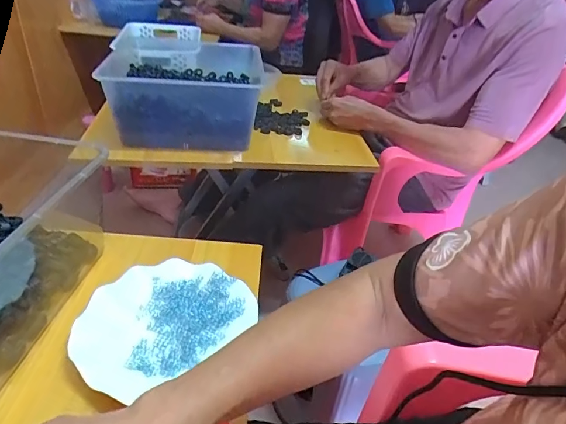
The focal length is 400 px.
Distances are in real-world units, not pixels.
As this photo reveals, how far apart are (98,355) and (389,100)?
112.6 centimetres

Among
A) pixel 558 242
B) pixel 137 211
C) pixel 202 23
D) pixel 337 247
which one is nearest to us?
pixel 558 242

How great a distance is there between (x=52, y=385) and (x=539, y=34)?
990 mm

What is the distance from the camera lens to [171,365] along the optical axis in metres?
0.408

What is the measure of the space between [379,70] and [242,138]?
58.5cm

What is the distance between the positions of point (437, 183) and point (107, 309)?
2.629 feet

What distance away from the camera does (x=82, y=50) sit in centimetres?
159.8

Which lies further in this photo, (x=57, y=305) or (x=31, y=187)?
(x=31, y=187)

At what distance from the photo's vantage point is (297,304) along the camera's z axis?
324 millimetres

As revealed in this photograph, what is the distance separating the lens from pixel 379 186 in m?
0.949

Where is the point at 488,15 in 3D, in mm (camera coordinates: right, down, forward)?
(456, -437, 895)

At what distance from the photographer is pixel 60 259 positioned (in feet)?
1.653

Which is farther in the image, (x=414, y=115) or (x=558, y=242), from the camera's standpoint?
(x=414, y=115)

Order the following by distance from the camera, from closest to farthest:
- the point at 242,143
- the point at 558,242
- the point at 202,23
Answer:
the point at 558,242
the point at 242,143
the point at 202,23

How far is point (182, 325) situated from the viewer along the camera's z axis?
0.443 meters

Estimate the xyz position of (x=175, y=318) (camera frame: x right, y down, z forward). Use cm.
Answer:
(-12.0, 11.9, 44.9)

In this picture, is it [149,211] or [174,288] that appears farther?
[149,211]

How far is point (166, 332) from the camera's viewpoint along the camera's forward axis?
0.437m

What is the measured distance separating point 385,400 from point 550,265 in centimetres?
33.5

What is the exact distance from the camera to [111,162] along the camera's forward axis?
73.4 centimetres

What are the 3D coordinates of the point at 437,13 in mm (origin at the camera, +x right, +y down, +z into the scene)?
(437, -564, 1142)

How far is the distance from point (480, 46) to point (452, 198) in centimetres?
36.4

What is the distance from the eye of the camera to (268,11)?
143.6 centimetres
